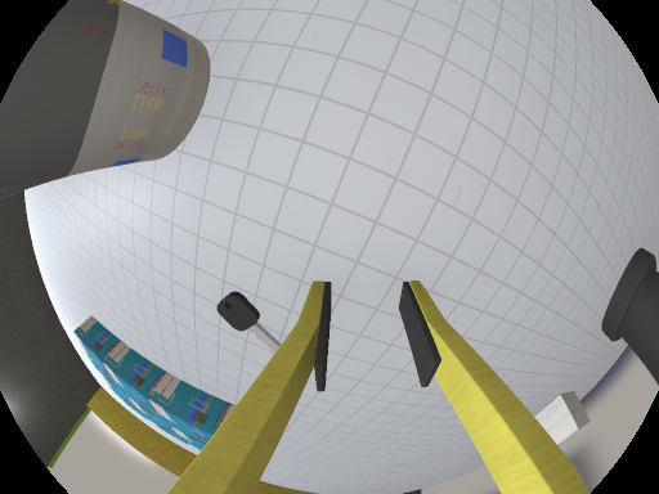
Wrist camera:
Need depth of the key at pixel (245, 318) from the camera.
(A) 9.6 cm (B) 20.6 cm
(A)
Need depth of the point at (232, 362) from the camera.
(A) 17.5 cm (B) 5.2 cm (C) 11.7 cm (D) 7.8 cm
(C)
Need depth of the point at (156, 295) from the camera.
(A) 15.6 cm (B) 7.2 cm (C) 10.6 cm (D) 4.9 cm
(C)
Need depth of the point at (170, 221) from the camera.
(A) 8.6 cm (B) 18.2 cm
(A)
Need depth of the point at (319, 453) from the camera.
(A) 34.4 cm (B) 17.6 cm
(B)
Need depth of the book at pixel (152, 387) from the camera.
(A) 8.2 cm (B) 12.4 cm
(B)
